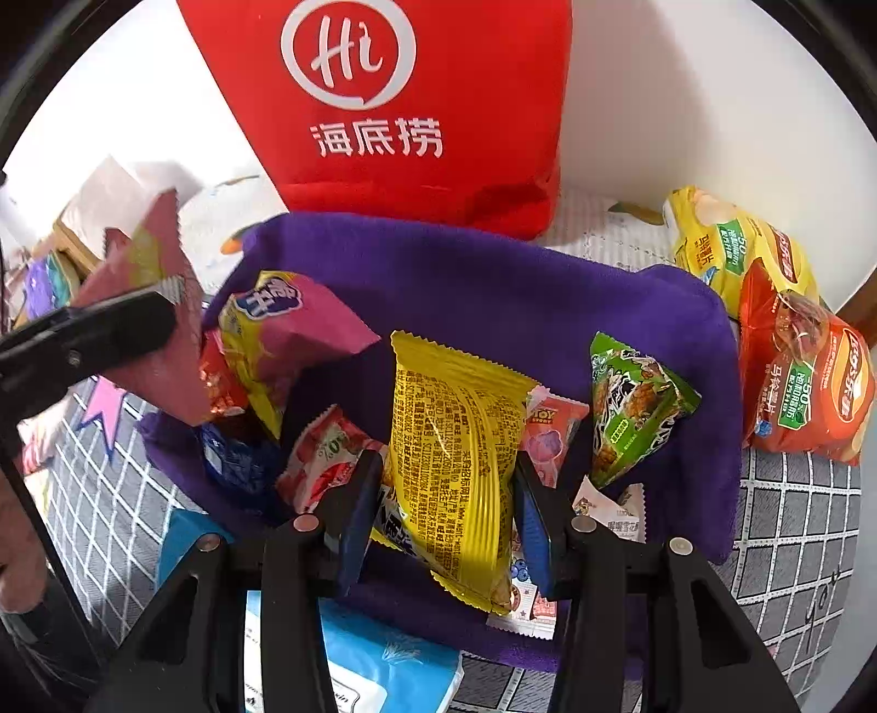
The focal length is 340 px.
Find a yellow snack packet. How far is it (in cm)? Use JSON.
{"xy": [458, 407], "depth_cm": 8.8}
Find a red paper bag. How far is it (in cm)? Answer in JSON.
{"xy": [415, 109], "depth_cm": 14.3}
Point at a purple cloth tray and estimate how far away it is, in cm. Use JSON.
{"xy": [528, 307], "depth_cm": 19.5}
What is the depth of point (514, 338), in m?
0.19
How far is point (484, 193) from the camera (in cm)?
18.9
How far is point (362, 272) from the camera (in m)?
0.22
